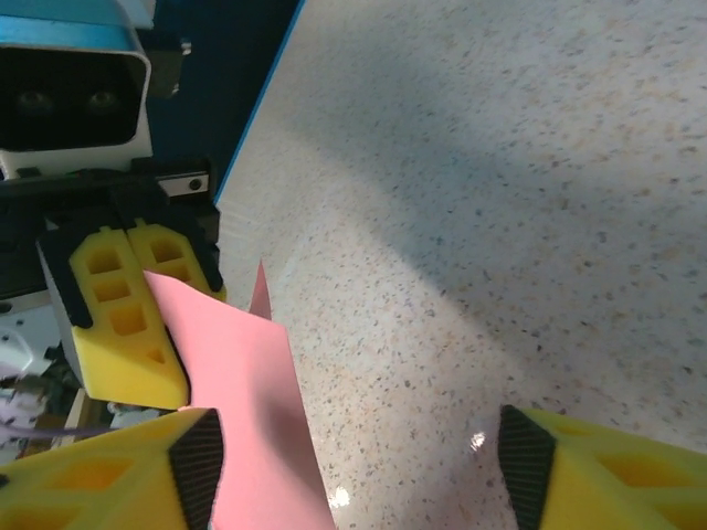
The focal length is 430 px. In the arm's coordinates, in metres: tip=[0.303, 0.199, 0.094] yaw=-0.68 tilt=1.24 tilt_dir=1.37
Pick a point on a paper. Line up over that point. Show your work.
Paper: pixel (244, 387)
Spot straight below the gripper: (578, 459)
Error right in the image ~ -0.031 m
Error up in the image ~ 0.014 m
Image right, in the arm's axes = (cos(yaw), sin(yaw)) = (cos(-0.68), sin(-0.68)) = (0.778, -0.629)
Image up, in the arm's axes = (-sin(yaw), cos(yaw)) = (0.629, 0.778)
Move = error right * image right + error up * image up = -0.031 * (0.778, -0.629) + 0.014 * (0.629, 0.778) = (-0.015, 0.030) m
Goal = tip + move = (0.303, 0.199) + (-0.015, 0.030) = (0.288, 0.229) m
Distance to move = sqrt((-0.015)**2 + 0.030**2) = 0.034 m
Already lined up (within 0.02 m)? 0.034 >= 0.02, so no
